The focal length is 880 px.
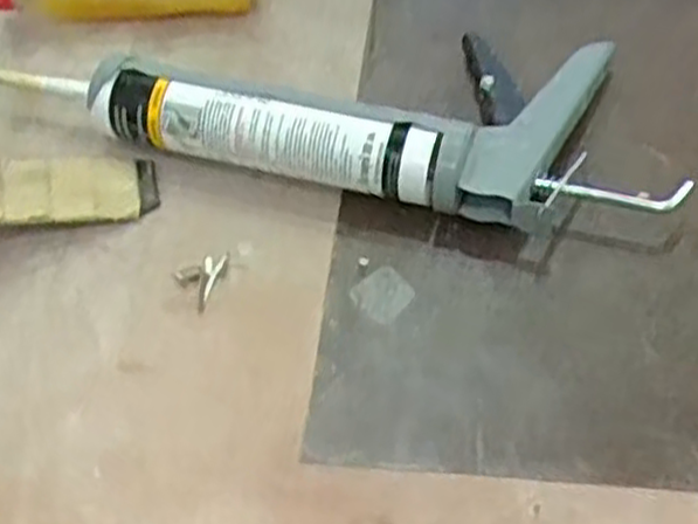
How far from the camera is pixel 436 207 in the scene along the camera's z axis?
0.50 metres

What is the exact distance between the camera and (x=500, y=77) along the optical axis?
1.741 feet

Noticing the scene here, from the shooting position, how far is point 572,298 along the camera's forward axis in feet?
1.56

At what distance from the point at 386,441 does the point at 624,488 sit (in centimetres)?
11.9

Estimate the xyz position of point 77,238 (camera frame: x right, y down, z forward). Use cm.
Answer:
(-16.3, -1.4, 54.0)

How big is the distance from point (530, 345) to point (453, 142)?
0.388ft

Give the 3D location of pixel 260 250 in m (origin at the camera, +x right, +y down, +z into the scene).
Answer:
(-0.052, -0.007, 0.519)

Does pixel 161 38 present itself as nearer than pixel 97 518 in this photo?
No

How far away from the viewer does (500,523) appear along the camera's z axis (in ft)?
1.37

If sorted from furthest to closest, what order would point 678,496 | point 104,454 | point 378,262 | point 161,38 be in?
point 161,38 > point 378,262 > point 104,454 > point 678,496

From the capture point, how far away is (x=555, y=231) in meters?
0.50

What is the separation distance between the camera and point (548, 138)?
50.5 cm

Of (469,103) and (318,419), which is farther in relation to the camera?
(469,103)

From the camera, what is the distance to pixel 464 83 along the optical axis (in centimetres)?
55.8

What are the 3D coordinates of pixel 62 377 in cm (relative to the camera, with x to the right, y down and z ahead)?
(-15.5, 6.3, 48.7)

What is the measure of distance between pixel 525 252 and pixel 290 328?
138 millimetres

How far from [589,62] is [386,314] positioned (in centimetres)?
19.5

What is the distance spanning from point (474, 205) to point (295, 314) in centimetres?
11.7

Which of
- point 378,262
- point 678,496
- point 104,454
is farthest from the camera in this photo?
point 378,262

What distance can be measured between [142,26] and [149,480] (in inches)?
13.19

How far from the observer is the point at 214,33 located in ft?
2.06

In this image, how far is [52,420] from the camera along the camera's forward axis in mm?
472

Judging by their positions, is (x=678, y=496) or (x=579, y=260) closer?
(x=678, y=496)
